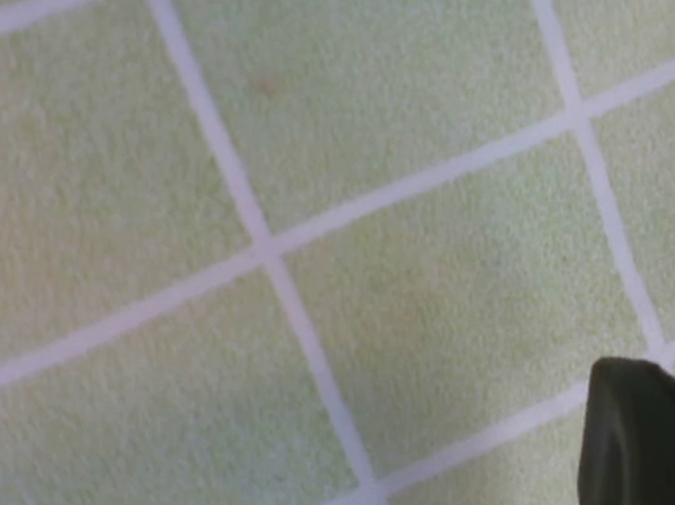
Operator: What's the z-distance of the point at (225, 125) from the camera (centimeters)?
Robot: 12.5 cm
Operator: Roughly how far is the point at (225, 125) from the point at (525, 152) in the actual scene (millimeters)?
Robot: 42 mm
